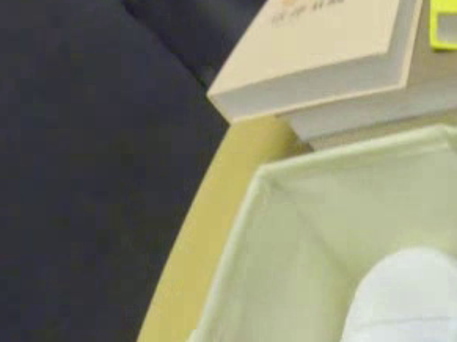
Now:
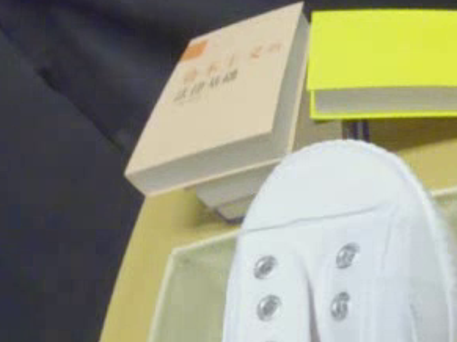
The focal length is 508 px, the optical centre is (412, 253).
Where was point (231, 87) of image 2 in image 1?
[338, 9]
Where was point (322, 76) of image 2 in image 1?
[445, 3]
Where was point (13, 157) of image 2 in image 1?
[84, 88]
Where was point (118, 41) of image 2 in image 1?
out of view
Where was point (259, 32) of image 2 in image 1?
out of view
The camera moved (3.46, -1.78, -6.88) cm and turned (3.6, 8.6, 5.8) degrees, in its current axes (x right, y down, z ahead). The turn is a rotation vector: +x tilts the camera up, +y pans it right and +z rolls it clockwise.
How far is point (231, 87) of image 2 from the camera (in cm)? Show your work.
Match in image 1: (338, 9)
Lens distortion: too large to triangulate
Estimated depth: about 45.3 cm
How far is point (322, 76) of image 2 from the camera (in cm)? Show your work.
Match in image 1: (445, 3)
Lens distortion: too large to triangulate
Estimated depth: about 41.9 cm
